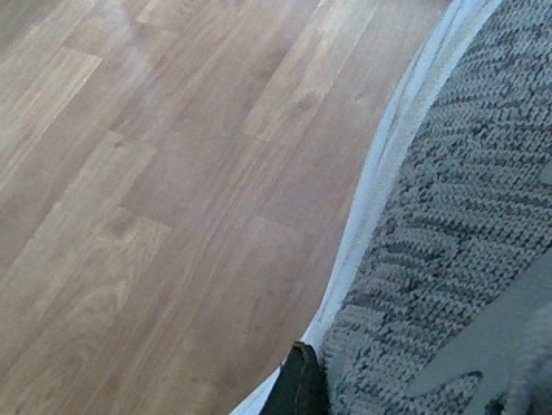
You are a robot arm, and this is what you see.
Which one is more distant from the lens: point (265, 171) or point (144, 81)?
Answer: point (144, 81)
Does the camera see point (473, 84) from a shorter distance than point (98, 222)?
Answer: yes
Guess how far point (59, 367) is from the lens. Use inches. Just the number.
Answer: 31.2
How far would I have to move to get from point (144, 81) to point (65, 33) in a straight line in inches? Just the number.
Answer: 8.9
Measure the straight-line distance from point (265, 171) to point (494, 197). Use inches. Just the number.
Answer: 32.1
depth from camera for point (494, 197)
Use inches. Just the number.
Answer: 3.3
